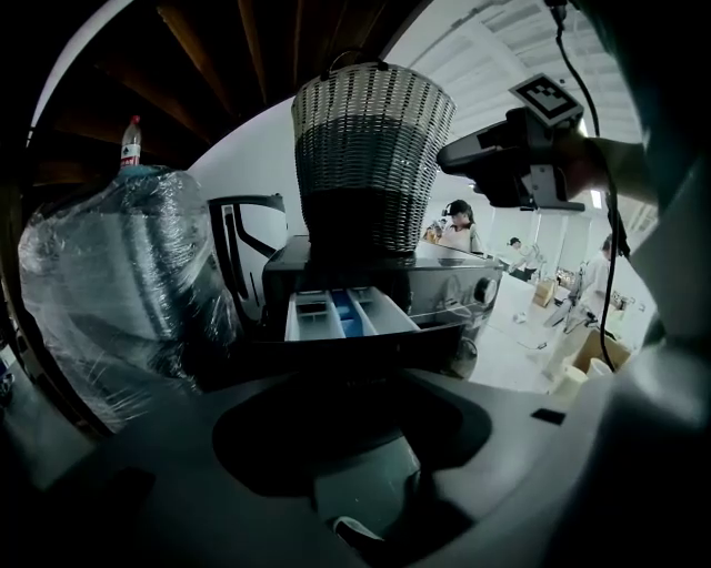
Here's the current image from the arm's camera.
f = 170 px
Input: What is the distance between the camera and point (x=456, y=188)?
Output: 4.012 m.
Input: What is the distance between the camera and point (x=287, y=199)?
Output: 1.334 m.
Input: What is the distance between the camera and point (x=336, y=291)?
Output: 0.280 m.
